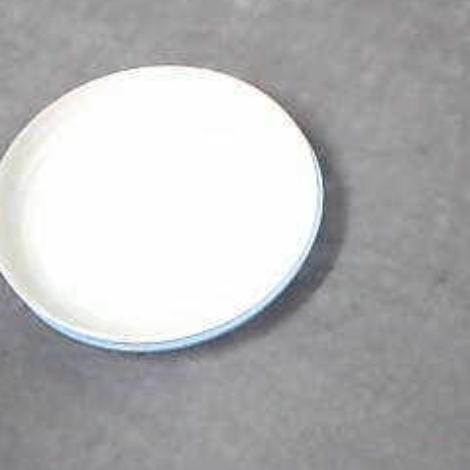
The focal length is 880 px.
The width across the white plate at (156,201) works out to 20.1cm.
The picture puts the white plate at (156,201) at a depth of 56.2cm.
